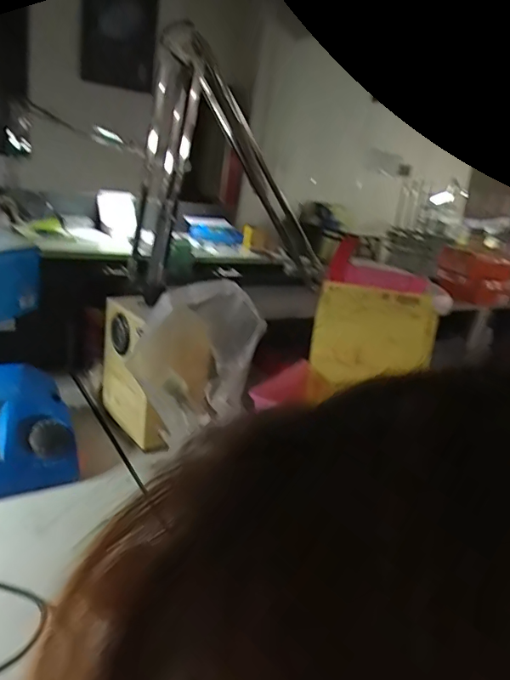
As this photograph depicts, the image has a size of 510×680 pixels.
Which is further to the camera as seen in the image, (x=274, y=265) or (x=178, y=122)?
(x=274, y=265)

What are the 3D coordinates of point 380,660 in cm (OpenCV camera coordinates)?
(6.2, 15.9, 24.6)

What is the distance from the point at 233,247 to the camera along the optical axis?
227.9 cm

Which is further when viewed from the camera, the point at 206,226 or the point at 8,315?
the point at 206,226

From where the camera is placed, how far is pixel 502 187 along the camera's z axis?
1.205 meters

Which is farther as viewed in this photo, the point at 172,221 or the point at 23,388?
the point at 172,221

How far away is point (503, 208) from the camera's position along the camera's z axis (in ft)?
4.105

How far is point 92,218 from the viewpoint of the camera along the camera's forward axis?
2249mm

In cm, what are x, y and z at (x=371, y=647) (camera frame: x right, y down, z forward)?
(5.9, 15.4, 24.8)

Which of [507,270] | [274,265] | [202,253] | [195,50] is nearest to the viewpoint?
[195,50]

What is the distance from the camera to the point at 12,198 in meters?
1.791

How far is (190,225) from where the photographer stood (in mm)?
2301

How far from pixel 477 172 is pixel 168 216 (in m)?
0.865

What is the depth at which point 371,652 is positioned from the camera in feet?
0.809

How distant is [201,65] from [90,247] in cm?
135.0

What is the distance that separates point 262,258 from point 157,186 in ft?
5.044

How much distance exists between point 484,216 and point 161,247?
91.4 centimetres

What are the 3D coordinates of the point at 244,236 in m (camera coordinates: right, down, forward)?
(-0.052, -0.503, 2.409)

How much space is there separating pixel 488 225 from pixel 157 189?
3.056ft

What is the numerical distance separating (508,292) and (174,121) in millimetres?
845

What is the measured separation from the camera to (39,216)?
6.279 ft

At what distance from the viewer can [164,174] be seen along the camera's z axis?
713 mm

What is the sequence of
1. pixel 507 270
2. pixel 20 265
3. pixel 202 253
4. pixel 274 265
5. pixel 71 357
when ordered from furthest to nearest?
pixel 274 265 → pixel 202 253 → pixel 507 270 → pixel 71 357 → pixel 20 265
